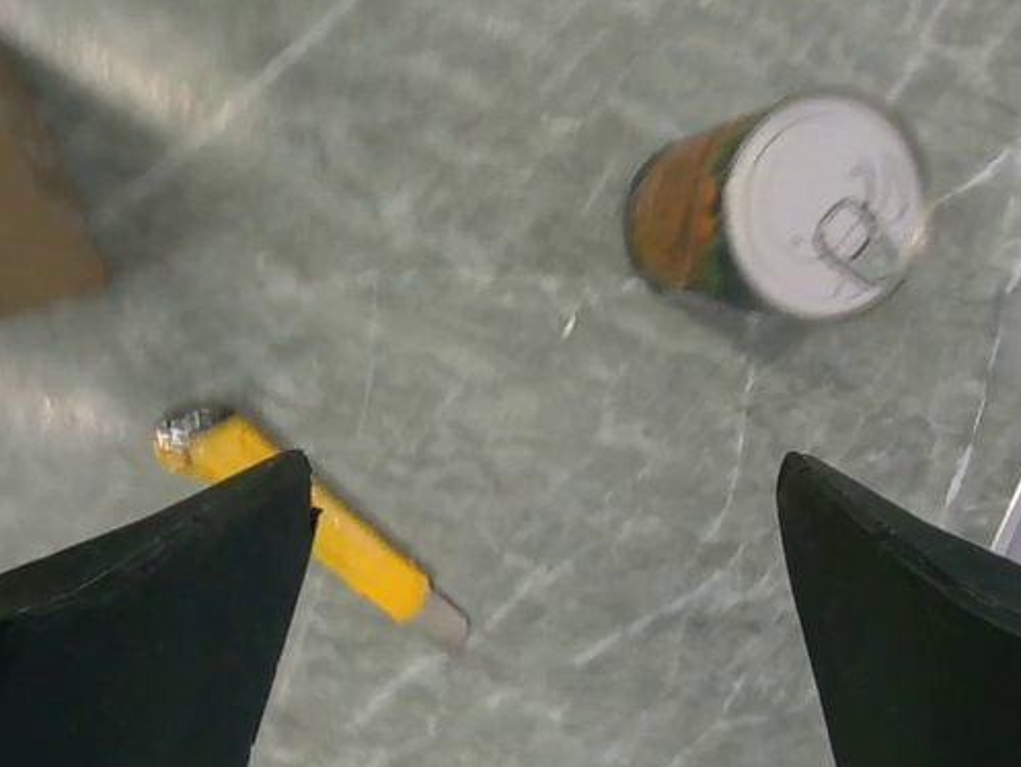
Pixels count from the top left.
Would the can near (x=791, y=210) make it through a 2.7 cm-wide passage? No
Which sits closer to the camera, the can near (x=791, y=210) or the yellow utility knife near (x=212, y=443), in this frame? The can
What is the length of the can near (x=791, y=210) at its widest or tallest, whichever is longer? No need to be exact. ~12 cm
